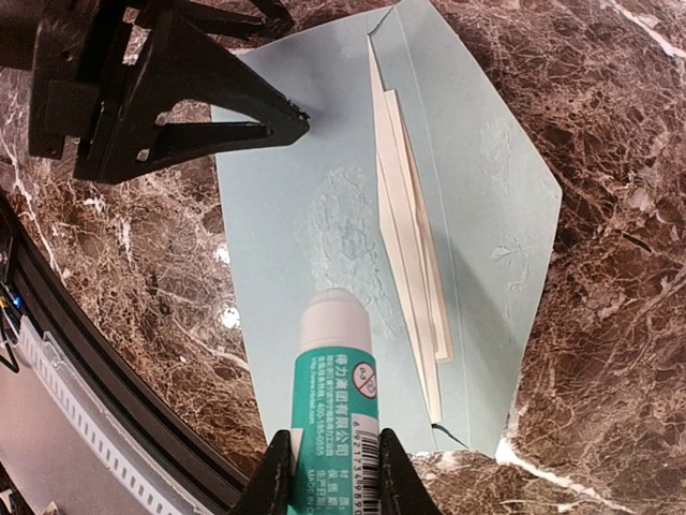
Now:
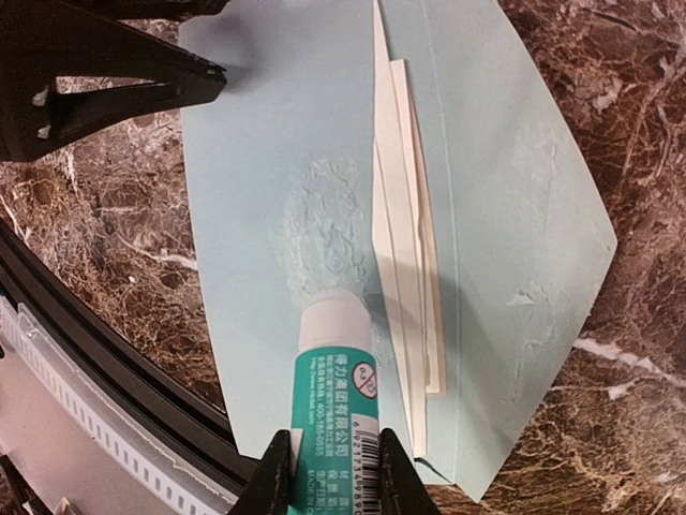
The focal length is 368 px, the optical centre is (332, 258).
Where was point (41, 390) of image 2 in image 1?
[55, 411]
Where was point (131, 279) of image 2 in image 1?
[182, 359]
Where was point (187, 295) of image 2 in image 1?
[238, 388]
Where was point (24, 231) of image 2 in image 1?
[61, 269]
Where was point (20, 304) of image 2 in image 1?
[47, 332]
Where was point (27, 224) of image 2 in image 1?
[66, 266]
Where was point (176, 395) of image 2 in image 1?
[209, 457]
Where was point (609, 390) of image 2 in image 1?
[558, 506]
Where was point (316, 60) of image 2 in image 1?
[390, 233]
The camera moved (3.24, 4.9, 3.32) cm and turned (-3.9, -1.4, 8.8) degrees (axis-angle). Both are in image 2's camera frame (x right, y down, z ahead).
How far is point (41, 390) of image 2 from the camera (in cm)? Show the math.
Same point in image 1: (55, 411)
Lens distortion: too large to triangulate
Depth by eye ≈ 25.9 cm
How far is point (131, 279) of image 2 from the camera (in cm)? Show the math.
Same point in image 1: (182, 359)
Lens distortion: too large to triangulate
Depth by eye ≈ 18.0 cm
